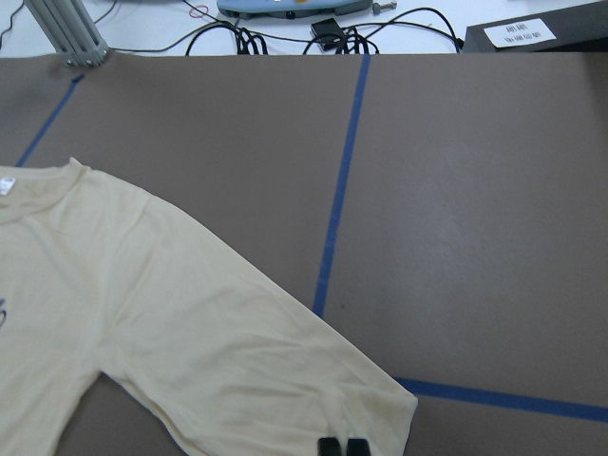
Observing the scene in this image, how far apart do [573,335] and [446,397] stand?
113 millimetres

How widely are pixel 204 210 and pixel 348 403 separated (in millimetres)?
262

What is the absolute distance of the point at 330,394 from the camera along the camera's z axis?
1.109ft

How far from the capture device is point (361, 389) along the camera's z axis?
13.23 inches

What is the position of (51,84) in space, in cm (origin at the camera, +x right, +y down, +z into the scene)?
(-39.8, -22.4, 68.9)

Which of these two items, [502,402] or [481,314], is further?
[481,314]

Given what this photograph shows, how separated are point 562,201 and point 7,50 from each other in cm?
116.2

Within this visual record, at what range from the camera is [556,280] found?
375 mm

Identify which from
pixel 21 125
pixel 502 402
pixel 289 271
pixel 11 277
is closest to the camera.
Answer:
pixel 502 402

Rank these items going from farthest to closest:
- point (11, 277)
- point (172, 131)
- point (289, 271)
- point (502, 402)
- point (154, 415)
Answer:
point (172, 131) > point (11, 277) > point (289, 271) > point (154, 415) > point (502, 402)

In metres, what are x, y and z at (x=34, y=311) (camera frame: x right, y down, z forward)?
(-0.278, 0.087, 0.450)

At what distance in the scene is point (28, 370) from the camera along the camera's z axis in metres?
0.41

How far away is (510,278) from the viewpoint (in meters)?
0.38

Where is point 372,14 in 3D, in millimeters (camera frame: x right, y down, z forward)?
(127, -399, 827)

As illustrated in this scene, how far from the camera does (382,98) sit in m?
0.54

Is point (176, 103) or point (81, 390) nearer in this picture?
point (81, 390)

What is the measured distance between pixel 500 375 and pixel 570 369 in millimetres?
52

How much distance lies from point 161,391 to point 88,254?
19.5cm

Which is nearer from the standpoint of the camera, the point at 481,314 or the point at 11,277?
the point at 481,314

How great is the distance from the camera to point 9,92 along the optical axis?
27.47 inches

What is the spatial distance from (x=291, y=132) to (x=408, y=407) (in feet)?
1.12

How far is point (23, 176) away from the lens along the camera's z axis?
56.4 cm

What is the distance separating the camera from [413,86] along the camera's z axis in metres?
0.54
